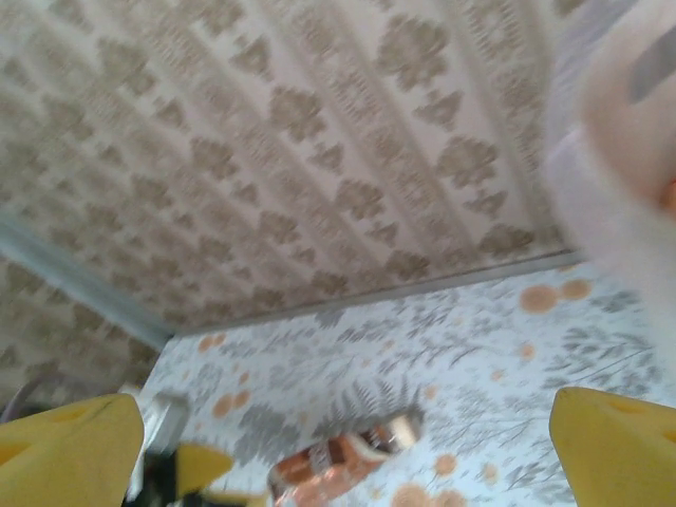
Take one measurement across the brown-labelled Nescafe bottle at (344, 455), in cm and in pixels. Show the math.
Actual size ≈ 5.0 cm
Endpoints: (335, 437), (357, 481)
Size in the image = √((357 − 335)² + (481 − 437)²) = 49 px
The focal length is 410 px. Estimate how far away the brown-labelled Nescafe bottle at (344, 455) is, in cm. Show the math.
Distance = focal length × actual size / size in the image = 410 × 5.0 / 49 = 41.8 cm
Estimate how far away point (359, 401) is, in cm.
52.3
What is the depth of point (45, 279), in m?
0.796
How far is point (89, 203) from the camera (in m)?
0.659
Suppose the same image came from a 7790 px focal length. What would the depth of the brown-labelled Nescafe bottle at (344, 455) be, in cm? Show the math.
Distance = focal length × actual size / size in the image = 7790 × 5.0 / 49 = 794.9 cm
